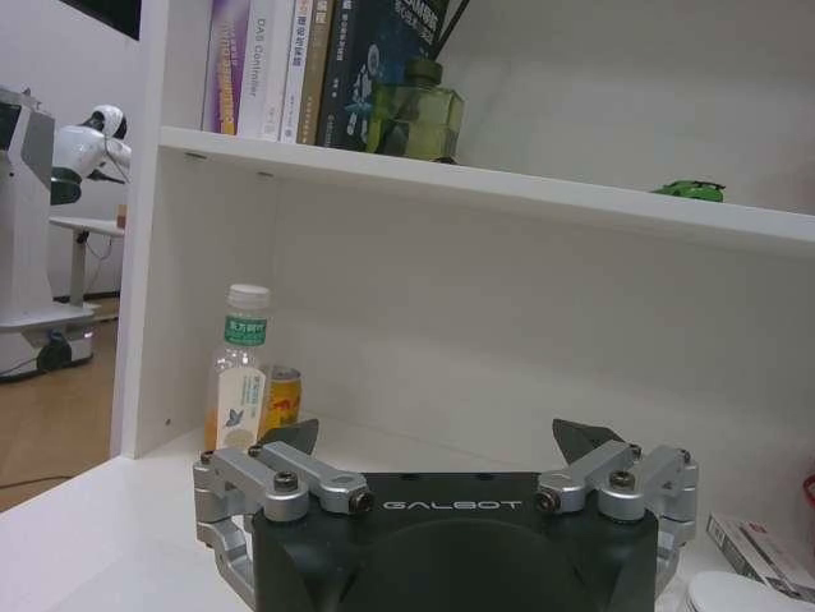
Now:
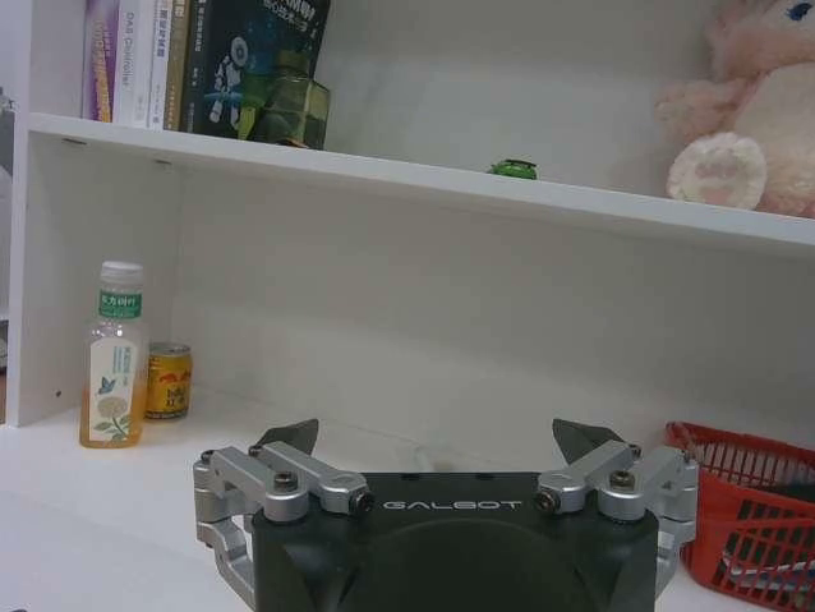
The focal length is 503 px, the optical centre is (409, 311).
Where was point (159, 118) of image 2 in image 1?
[292, 131]
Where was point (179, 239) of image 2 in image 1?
[273, 254]
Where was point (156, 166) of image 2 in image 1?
[258, 178]
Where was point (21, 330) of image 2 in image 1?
[141, 354]
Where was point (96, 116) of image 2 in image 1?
[218, 129]
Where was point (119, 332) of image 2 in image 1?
[244, 360]
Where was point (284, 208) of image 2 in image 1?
[390, 223]
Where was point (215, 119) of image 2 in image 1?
[350, 132]
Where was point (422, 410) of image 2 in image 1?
[537, 436]
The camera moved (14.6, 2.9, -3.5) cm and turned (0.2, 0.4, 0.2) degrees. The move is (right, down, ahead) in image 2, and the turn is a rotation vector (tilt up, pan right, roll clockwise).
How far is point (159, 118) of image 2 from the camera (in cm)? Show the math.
Match in image 1: (292, 131)
Lens distortion: small
With the camera's turn undone = (292, 131) rotated by (-0.2, -0.4, -0.2) degrees = (288, 133)
Parallax in x = 288 − 159 = 129 px
Pixels from centre = 288 − 409 = -121 px
Depth = (focal length × move right − pixels from centre × move ahead) / parallax = (503 × 14.6 − (-121) × (-3.5)) / 129 = (7343.8 − 423.5) / 129 = 6920.3 / 129 = 53.6 cm
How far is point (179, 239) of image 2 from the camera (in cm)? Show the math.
Match in image 1: (273, 254)
Lens distortion: small
With the camera's turn undone = (273, 254) rotated by (-0.2, -0.4, -0.2) degrees = (269, 256)
Parallax in x = 269 − 179 = 90 px
Pixels from centre = 269 − 409 = -140 px
Depth = (focal length × move right − pixels from centre × move ahead) / parallax = (503 × 14.6 − (-140) × (-3.5)) / 90 = (7343.8 − 490) / 90 = 6853.8 / 90 = 76.2 cm
